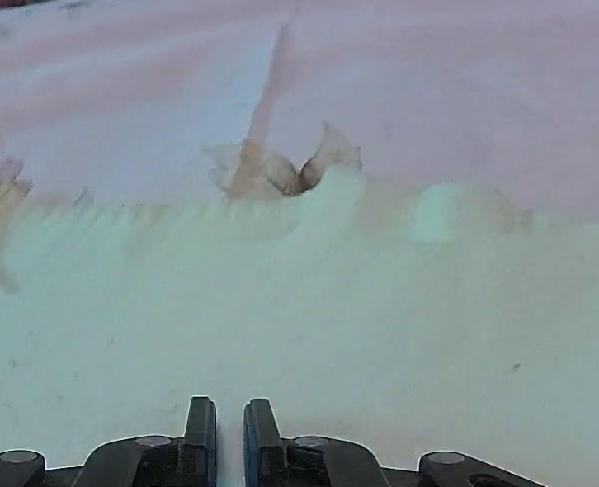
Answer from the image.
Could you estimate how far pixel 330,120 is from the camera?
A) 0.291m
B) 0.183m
A
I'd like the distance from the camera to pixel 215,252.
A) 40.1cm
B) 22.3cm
B
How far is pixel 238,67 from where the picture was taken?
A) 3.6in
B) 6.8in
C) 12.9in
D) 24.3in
C
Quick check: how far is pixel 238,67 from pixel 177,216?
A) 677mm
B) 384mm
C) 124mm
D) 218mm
C
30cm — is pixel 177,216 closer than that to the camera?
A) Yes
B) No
A
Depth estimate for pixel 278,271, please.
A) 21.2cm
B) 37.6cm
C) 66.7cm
A
